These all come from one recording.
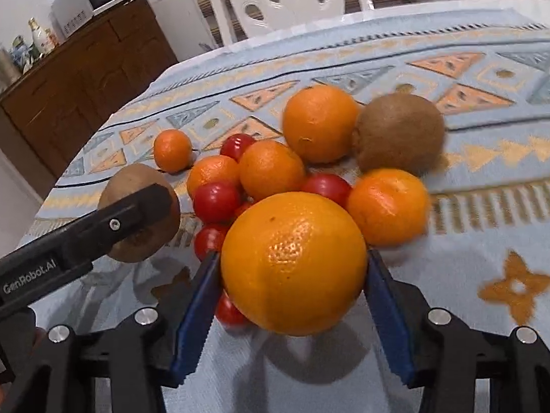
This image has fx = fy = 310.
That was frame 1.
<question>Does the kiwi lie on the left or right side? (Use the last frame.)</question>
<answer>right</answer>
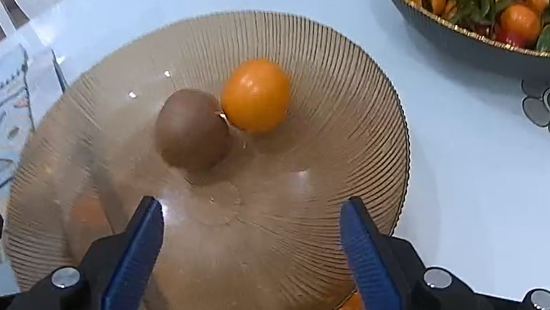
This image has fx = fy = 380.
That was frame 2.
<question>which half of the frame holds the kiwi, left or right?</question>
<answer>left</answer>
